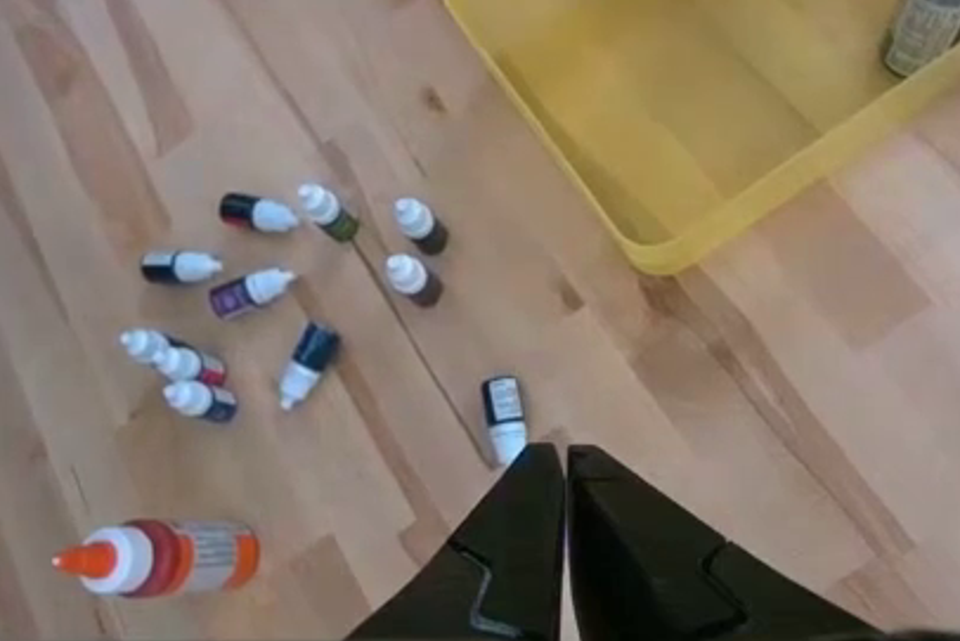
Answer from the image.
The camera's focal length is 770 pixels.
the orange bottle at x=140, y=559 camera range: 13 inches.
